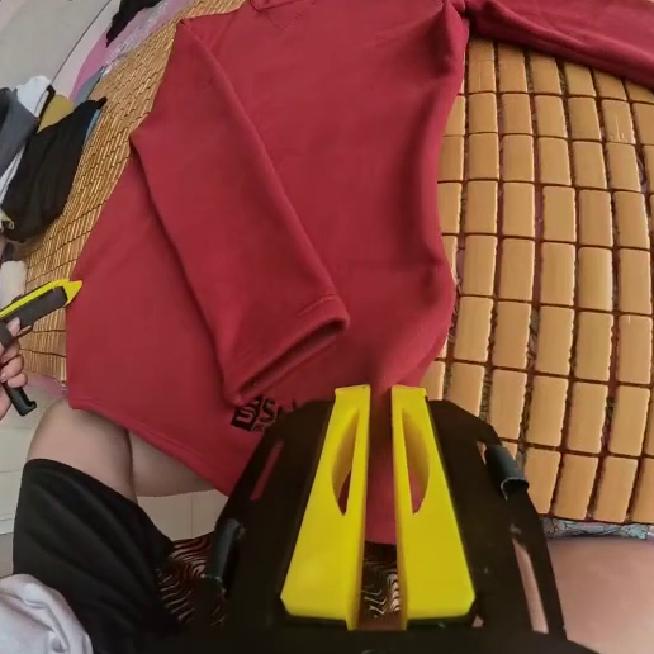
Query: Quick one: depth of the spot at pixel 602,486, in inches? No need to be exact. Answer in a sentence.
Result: The spot at pixel 602,486 is at a depth of 6 in.
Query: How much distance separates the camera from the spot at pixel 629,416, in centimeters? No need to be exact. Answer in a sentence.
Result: Looking through the camera, the spot at pixel 629,416 is about 16 cm away.
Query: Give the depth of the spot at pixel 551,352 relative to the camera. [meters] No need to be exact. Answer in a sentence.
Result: The distance from the camera to the spot at pixel 551,352 is 0.19 m.
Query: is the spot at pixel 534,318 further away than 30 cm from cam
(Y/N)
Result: N.
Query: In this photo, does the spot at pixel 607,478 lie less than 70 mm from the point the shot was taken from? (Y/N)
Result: N.
